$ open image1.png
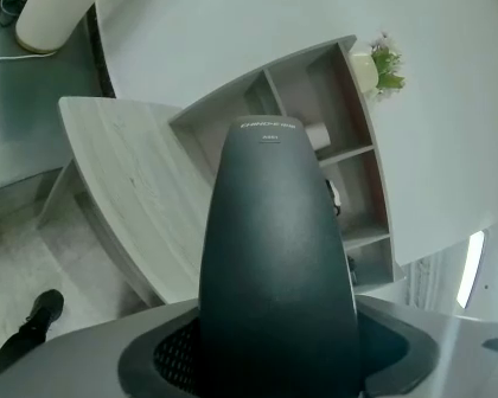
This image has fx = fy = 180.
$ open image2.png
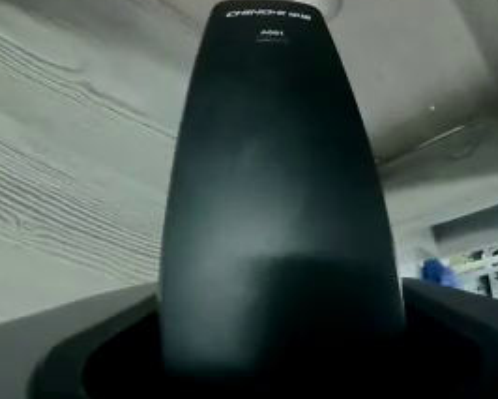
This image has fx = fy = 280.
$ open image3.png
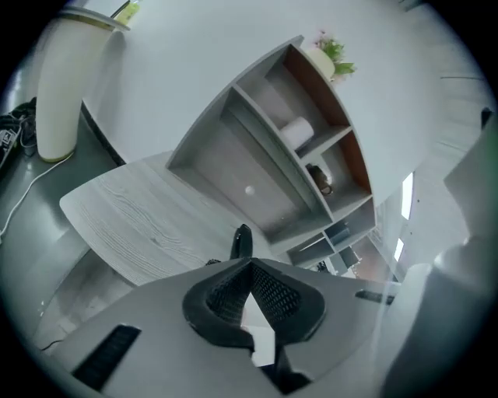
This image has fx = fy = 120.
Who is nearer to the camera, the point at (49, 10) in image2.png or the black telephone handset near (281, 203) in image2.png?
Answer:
black telephone handset near (281, 203) in image2.png
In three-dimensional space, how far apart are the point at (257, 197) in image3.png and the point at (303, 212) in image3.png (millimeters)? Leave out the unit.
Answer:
256
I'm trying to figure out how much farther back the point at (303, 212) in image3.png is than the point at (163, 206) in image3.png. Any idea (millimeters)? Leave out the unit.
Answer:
305
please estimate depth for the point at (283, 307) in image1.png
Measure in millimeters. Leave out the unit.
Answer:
69
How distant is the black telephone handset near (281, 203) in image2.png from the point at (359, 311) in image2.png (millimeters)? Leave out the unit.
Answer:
44
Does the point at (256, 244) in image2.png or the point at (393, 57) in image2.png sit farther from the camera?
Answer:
point at (393, 57) in image2.png
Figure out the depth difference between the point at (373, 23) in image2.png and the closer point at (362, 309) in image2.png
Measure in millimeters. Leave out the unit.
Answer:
154
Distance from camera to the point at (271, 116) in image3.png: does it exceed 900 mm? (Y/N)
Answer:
N
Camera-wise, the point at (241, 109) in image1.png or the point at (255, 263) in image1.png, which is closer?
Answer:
point at (255, 263) in image1.png
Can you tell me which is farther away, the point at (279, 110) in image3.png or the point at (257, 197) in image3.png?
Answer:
point at (257, 197) in image3.png
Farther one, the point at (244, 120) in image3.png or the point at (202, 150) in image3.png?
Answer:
point at (202, 150) in image3.png
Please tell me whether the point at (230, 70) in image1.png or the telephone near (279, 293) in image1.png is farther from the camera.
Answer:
point at (230, 70) in image1.png
